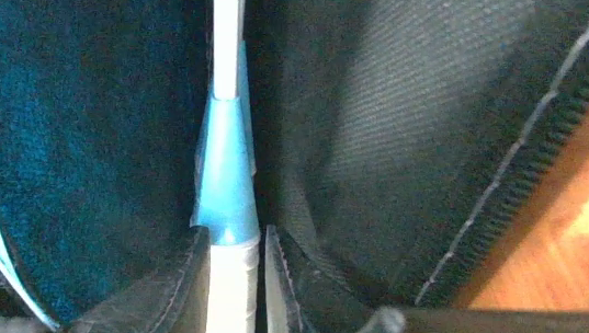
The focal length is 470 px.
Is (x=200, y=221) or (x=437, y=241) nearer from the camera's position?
(x=437, y=241)

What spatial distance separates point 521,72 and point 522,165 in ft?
0.049

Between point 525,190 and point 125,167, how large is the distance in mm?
99

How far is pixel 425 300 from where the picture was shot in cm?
10.5

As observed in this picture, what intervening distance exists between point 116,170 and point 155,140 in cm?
1.8

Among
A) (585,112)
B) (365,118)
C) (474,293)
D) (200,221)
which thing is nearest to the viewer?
(585,112)

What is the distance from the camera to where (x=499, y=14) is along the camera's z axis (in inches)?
3.24

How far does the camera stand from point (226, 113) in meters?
0.135

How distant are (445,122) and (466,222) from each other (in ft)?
0.065

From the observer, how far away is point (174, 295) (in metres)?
0.088

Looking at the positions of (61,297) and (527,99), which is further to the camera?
(61,297)

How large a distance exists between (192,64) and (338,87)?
5.1 centimetres

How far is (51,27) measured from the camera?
97 mm

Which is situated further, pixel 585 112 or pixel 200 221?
pixel 200 221

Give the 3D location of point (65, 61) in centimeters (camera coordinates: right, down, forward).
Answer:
(-5.3, -2.4, 10.3)

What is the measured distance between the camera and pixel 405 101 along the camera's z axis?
106mm

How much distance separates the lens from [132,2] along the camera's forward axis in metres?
0.119

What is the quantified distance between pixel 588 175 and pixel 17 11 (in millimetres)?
103

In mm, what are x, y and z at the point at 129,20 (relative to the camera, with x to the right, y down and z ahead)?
(-44, -39, 120)

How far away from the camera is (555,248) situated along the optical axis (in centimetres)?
7.9

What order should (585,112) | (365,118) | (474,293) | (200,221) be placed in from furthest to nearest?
(200,221) > (365,118) > (474,293) > (585,112)

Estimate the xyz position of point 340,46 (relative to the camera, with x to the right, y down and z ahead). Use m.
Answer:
(0.011, -0.030, 0.122)

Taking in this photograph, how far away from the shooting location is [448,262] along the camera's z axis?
0.098 metres
